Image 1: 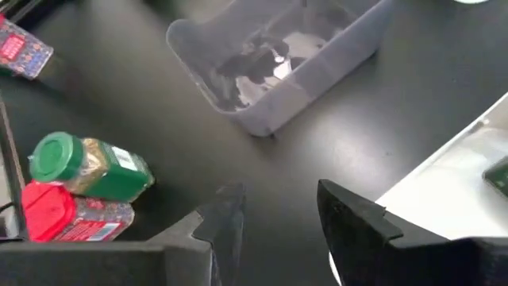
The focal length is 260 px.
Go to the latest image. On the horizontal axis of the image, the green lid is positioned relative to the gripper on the left.
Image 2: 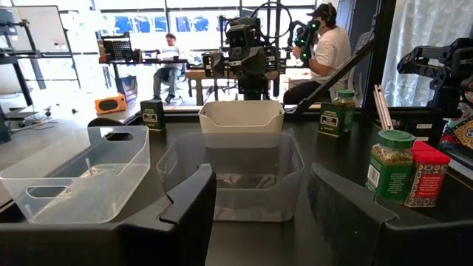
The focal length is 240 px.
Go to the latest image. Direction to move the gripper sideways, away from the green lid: left.
